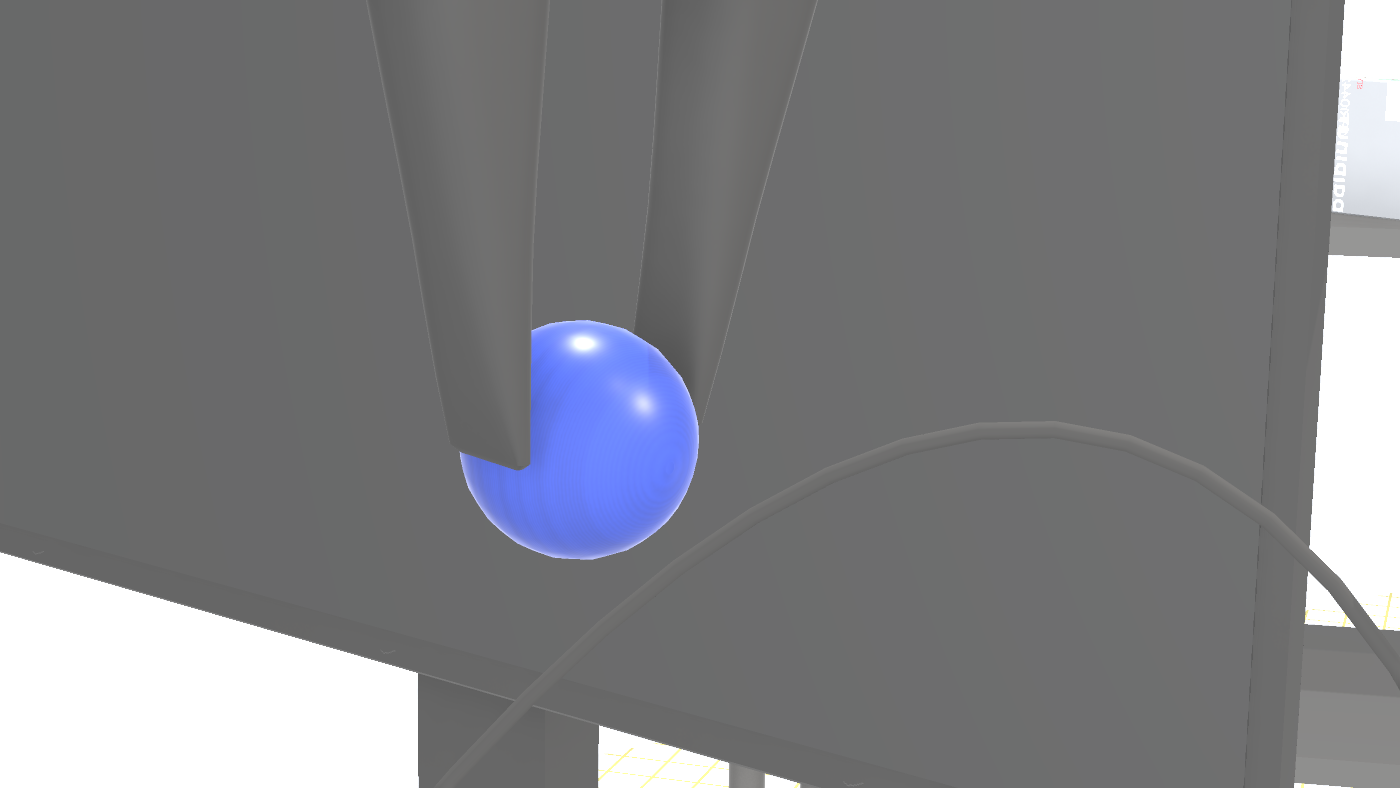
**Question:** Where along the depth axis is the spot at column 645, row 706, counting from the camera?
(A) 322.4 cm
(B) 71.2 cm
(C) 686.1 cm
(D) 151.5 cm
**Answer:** (B) 71.2 cm

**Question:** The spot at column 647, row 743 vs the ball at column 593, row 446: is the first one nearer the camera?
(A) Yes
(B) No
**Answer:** (B) No

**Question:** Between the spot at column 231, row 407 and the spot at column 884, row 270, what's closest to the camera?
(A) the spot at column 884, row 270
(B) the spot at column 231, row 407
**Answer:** (A) the spot at column 884, row 270

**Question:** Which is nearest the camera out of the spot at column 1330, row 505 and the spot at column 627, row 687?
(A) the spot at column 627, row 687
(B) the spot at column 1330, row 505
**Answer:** (A) the spot at column 627, row 687

